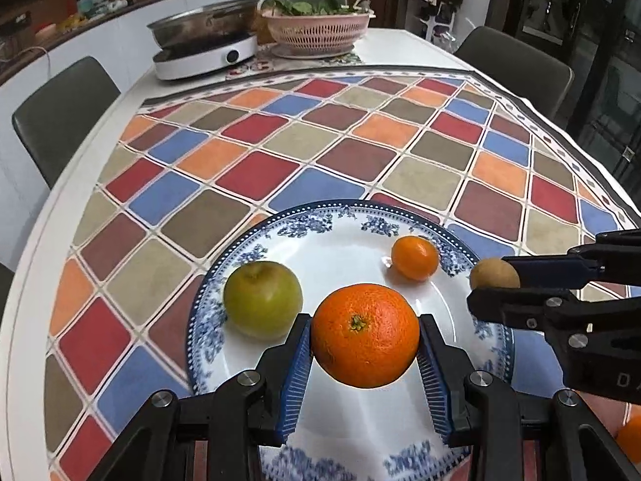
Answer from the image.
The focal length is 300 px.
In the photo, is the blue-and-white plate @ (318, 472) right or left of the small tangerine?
left
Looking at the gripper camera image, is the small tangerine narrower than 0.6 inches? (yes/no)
no
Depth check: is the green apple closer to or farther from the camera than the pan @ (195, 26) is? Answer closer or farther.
closer
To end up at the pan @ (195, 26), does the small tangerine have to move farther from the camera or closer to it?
farther
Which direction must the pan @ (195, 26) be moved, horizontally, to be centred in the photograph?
right
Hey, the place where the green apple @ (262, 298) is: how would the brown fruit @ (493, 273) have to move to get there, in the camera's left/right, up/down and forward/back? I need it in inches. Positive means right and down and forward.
(-4.7, +0.6, +0.9)
